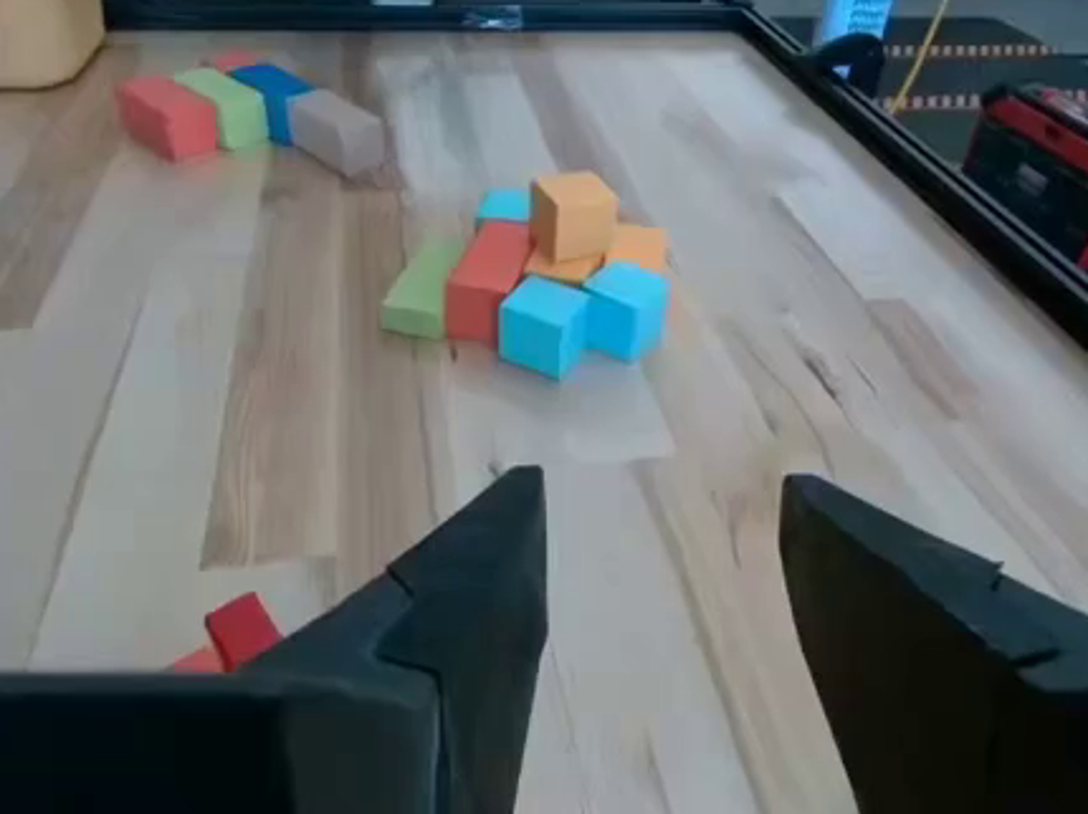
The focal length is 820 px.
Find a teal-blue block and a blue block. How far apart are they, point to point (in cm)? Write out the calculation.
Teal-blue block: at (542, 309), depth ≈ 34.6 cm
Blue block: at (626, 291), depth ≈ 35.9 cm
Offset across the image ≈ 3.7 cm
Depth offset = 35.9 - 34.6 = 1.3 cm
Straight-line distance = √(offset across the image² + depth offset²) = √(3.7² + 1.3²) = 3.9 cm
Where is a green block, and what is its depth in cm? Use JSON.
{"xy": [239, 102], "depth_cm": 49.6}
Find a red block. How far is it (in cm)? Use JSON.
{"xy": [487, 274], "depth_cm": 36.2}
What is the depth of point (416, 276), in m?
0.383
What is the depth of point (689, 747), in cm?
23.6
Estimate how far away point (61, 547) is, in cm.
27.1
